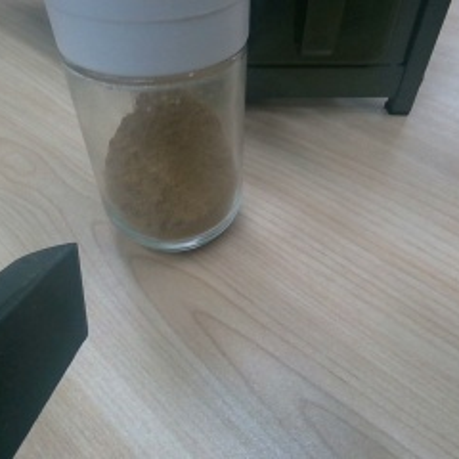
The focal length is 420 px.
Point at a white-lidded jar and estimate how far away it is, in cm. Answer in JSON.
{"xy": [153, 52], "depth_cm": 11.7}
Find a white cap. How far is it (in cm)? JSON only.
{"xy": [123, 37], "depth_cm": 11.3}
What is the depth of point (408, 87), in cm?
25.0
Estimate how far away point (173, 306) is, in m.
0.164
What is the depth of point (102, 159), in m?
0.153
